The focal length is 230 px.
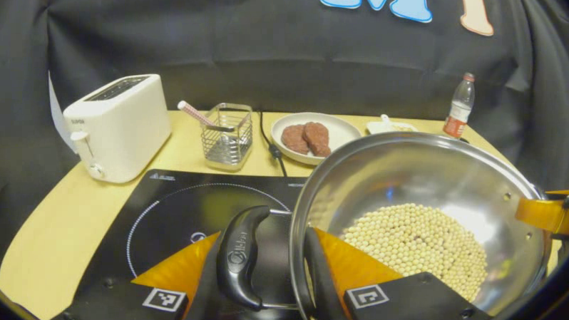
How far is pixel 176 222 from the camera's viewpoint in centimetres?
26.0

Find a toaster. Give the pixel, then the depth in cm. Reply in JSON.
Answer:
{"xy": [119, 125], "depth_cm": 32.3}

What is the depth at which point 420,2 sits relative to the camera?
444 mm

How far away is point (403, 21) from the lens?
19.47 inches

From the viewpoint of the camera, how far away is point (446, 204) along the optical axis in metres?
0.233

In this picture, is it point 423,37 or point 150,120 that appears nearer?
point 150,120

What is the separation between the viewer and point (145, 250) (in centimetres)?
21.5

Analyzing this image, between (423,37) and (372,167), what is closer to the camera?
(372,167)

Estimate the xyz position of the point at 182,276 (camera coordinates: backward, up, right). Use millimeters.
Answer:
(-87, -64, -45)

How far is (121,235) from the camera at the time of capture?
22.5 centimetres

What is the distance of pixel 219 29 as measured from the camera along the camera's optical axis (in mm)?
508

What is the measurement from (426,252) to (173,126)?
649 millimetres

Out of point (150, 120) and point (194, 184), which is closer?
point (194, 184)

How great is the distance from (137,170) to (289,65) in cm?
49.8

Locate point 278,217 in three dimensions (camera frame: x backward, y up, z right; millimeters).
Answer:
(-262, -77, -6)

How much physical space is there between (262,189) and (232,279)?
23.8 cm

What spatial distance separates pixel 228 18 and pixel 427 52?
2.057ft

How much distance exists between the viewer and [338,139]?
0.566m

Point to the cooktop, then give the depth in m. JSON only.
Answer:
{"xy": [176, 210], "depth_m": 0.278}
